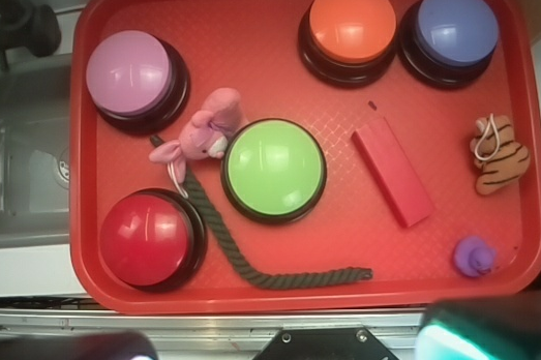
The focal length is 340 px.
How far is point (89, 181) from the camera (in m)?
0.31
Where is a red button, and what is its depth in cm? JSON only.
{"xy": [148, 238], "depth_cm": 28.4}
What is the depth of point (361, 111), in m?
0.31
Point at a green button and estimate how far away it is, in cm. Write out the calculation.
Position in the image: (275, 168)
Endpoints: (222, 170), (325, 170)
Apparent size = 325 - 222 = 103 px
Physical size ≈ 8.4 cm
Distance = focal length × physical size / apparent size = 340 × 8.4 / 103 = 27.7 cm
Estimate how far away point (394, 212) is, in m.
0.30
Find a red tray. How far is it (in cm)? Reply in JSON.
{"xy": [290, 291], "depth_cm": 30.7}
